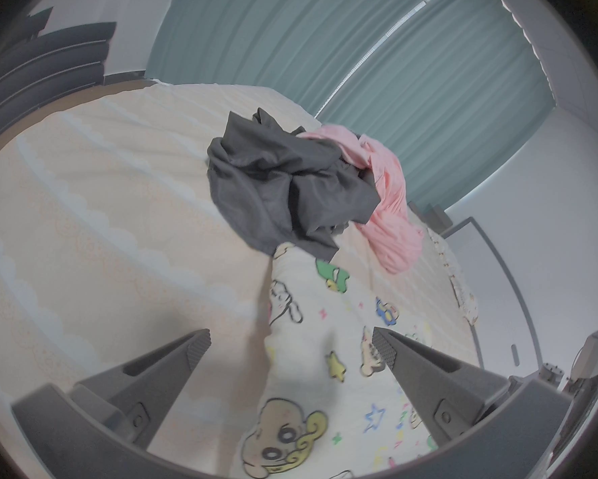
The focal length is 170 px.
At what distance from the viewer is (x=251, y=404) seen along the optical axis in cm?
8.7

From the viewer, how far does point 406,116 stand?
111.4cm

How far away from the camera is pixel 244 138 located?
192mm

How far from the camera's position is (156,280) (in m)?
0.097

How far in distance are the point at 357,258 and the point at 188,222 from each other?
252mm

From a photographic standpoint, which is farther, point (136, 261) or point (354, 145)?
point (354, 145)

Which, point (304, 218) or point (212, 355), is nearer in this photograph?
point (212, 355)

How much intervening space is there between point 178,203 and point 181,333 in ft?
0.374

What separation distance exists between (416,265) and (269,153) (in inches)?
22.33

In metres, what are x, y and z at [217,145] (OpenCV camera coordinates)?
(-0.103, -0.120, 0.193)

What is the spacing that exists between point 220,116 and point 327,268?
0.353 metres

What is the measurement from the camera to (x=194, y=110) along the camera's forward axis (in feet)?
0.825

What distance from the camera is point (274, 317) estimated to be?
0.109m

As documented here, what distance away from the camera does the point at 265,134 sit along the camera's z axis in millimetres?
194

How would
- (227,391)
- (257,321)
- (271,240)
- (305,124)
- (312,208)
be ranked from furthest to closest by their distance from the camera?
(305,124), (312,208), (271,240), (257,321), (227,391)

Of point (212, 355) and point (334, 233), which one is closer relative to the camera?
point (212, 355)

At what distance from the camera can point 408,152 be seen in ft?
4.318

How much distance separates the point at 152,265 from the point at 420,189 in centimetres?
204.8

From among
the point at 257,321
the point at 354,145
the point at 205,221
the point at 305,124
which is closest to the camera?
the point at 257,321

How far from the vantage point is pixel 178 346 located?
5.9cm

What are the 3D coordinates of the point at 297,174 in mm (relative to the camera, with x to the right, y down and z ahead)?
(-2, -84, 219)

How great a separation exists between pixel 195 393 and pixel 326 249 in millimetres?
199

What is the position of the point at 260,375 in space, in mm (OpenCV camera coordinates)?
(-27, 98, 104)
